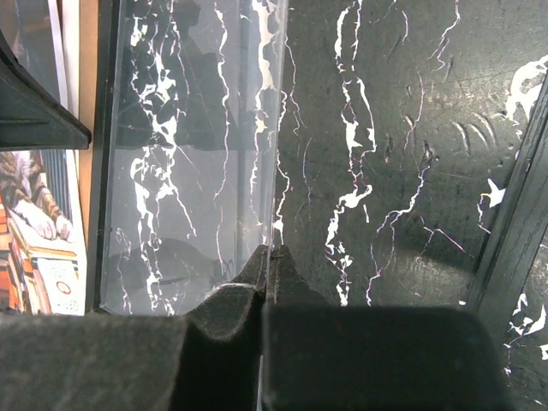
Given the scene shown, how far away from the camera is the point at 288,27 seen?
23.6 cm

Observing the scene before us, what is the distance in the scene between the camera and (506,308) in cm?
19.0

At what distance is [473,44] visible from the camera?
0.599 feet

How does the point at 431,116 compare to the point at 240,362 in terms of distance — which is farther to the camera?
the point at 431,116

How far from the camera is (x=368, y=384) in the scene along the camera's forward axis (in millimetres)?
29

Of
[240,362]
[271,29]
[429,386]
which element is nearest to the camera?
[429,386]

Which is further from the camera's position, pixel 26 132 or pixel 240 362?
pixel 26 132

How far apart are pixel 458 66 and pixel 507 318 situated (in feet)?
0.45

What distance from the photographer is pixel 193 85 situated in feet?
0.93

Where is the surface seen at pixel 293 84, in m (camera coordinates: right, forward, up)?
(0.013, 0.239, 0.078)

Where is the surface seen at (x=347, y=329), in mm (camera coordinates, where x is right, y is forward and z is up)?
(6, 32, -11)

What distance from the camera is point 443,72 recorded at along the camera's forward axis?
0.19 meters

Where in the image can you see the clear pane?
[184,154]

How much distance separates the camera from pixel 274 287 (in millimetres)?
96

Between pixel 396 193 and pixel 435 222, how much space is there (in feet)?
0.09

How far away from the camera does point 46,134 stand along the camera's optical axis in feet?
1.05

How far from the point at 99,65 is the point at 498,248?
0.34 meters

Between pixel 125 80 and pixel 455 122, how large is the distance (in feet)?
0.87
